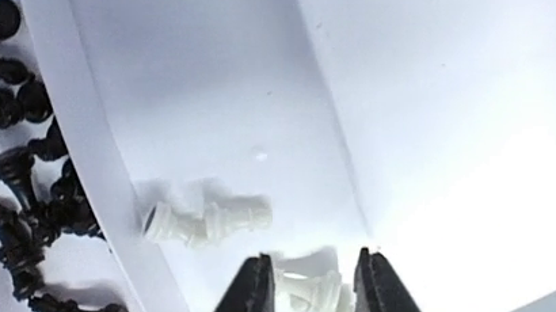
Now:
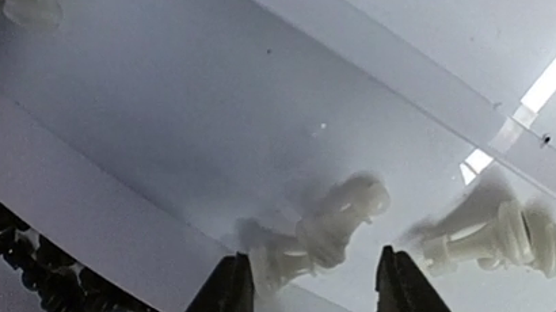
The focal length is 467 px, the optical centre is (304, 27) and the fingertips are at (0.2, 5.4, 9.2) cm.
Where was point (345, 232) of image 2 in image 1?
[233, 228]
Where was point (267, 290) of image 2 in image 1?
[145, 235]
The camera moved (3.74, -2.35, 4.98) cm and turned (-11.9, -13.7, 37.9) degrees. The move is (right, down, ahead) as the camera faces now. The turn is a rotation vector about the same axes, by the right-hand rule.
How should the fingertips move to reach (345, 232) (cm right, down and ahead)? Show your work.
Match in image 1: (233, 228)
Lens distortion: noticeable, but triangulation still works here
With the camera's turn undone = (233, 228) rotated by (11.9, 13.7, -37.9) degrees = (441, 96)
Parallax in y = 96 - 232 = -136 px
Pixels from centre = 96 - 27 = 69 px
Depth = (focal length × move down - pixels from centre × move ahead) / parallax = (467 × (-2.35) - 69 × 4.98) / (-136) = (-1097.45 - 343.62) / (-136) = -1441.07 / (-136) = 10.6 cm
Right of the camera ≈ 1.0 cm
Down from the camera ≈ 5.0 cm
Offset = (right, down, depth) - fingertips = (1.0, 5.0, 10.6) - (0.2, 5.4, 9.2) = (0.8, -0.4, 1.4) cm
Is that point where the fingertips would close? maybe
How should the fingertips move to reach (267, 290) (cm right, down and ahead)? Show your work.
Match in image 1: (145, 235)
Lens distortion: noticeable, but triangulation still works here
With the camera's turn undone = (145, 235) rotated by (11.9, 13.7, -37.9) degrees = (377, 144)
Parallax in y = 144 - 290 = -146 px
Pixels from centre = 144 - 27 = 117 px
Depth = (focal length × move down - pixels from centre × move ahead) / parallax = (467 × (-2.35) - 117 × 4.98) / (-146) = (-1097.45 - 582.66) / (-146) = -1680.11 / (-146) = 11.5 cm
Right of the camera ≈ -1.0 cm
Down from the camera ≈ 7.3 cm
Offset = (right, down, depth) - fingertips = (-1.0, 7.3, 11.5) - (0.2, 5.4, 9.2) = (-1.2, 1.9, 2.3) cm
Is that point where the fingertips would close? no
